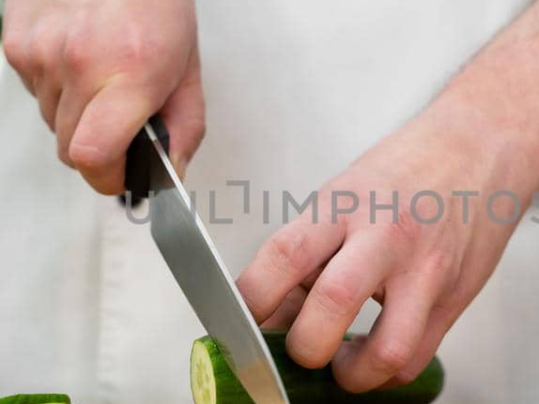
(1) How far would I have to move to get from the cucumber at (298, 388) to the kitchen knife at (203, 270) in a straight line?
Solution: The estimated distance from the kitchen knife at (203, 270) to the cucumber at (298, 388) is 7.3 centimetres.
(2) Depth of the cucumber at (298, 388) from the viewer?
Solution: Looking through the camera, the cucumber at (298, 388) is about 105.5 centimetres away.
(3) For this image, determine the depth of the kitchen knife at (203, 270).
Solution: The photo places the kitchen knife at (203, 270) at a depth of 104.2 centimetres.
